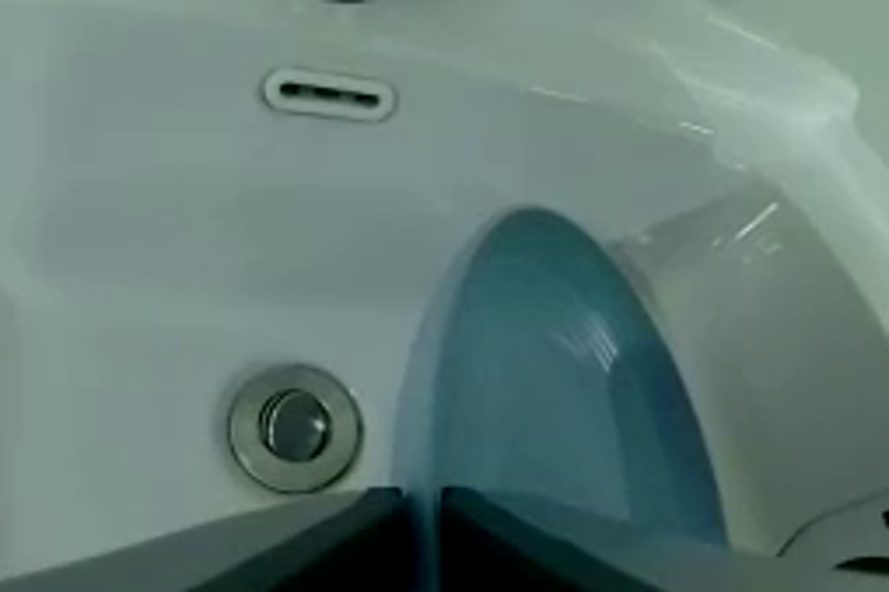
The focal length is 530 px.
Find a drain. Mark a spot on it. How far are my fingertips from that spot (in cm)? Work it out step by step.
Where the fingertips would meet: pixel (451, 469), depth ≈ 11.0 cm
Drain: pixel (292, 422), depth ≈ 23.7 cm
Ahead = object depth - fingertip depth = 23.7 - 11.0 = 12.7 cm
Right of the fingertips ≈ -6.6 cm
Down from the fingertips ≈ 3.9 cm
Total distance = √(ahead² + right² + down²) = √(12.7² + (-6.6)² + 3.9²) = 14.8 cm
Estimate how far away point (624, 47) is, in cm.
30.5
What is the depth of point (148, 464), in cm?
20.5
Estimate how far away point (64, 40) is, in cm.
16.5
